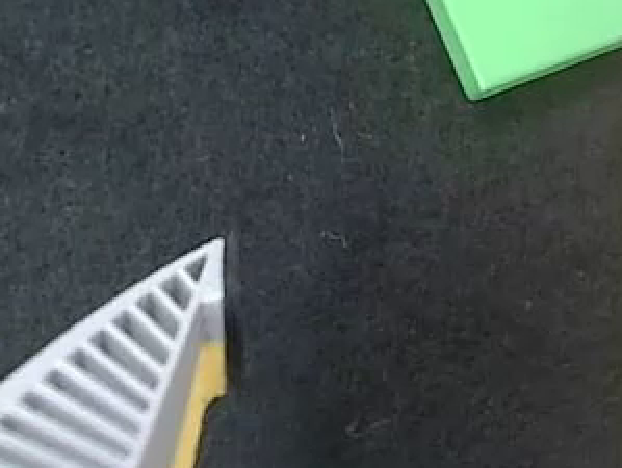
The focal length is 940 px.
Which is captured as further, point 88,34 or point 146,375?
point 88,34

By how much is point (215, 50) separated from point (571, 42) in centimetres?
6.0

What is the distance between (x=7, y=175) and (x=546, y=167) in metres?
0.090

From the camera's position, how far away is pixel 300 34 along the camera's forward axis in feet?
0.524

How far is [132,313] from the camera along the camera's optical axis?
11.5 centimetres

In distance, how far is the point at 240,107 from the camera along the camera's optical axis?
6.20 inches

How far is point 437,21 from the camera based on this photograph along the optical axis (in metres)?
0.160

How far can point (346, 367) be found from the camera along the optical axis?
0.510 ft

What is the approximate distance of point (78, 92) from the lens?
155 millimetres

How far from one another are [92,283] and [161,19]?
4.5 cm

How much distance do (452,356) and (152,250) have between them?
0.051 meters

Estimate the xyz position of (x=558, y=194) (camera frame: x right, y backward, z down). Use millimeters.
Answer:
(42, -162, -7)

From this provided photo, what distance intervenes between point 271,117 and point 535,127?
4.5cm

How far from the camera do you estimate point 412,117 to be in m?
0.160

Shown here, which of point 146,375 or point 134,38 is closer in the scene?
point 146,375

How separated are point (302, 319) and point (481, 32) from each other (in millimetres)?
56

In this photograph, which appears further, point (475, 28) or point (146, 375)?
point (475, 28)

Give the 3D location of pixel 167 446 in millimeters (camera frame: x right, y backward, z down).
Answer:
(-16, -107, 23)

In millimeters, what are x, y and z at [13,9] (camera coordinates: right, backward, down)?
(-50, -155, -38)

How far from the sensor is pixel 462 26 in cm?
15.6

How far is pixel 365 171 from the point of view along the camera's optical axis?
6.24 inches
